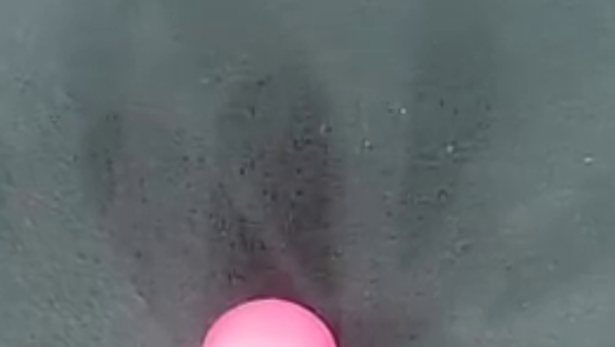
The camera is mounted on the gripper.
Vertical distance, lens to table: 135 millimetres
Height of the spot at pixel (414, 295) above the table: 0 millimetres
